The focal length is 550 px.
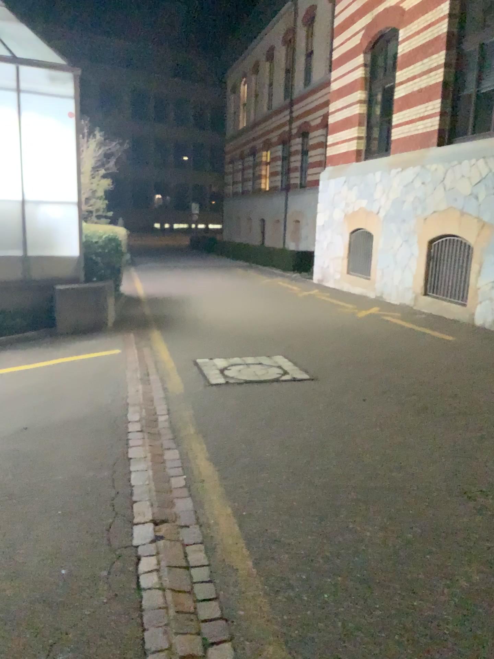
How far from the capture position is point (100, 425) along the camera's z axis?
4.08 meters

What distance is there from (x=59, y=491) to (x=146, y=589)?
1057 mm

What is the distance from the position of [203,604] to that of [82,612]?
473 millimetres

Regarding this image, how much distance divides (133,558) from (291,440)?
65.7 inches

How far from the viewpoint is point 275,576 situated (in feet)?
7.86

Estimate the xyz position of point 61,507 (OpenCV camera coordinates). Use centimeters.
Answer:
(-99, 99, 294)

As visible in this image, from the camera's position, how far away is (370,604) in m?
2.22

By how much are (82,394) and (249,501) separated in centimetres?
228

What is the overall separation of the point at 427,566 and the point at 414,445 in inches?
56.0

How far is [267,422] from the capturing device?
426 cm

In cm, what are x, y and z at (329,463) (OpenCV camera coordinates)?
(54, 91, 355)

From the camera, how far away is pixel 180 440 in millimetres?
3891

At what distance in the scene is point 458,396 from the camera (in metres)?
4.85

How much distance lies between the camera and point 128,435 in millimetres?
3881

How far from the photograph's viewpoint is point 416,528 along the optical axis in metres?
2.79

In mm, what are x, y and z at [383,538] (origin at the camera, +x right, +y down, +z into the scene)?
(673, 1057, 2693)

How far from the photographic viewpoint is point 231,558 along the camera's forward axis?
99.4 inches
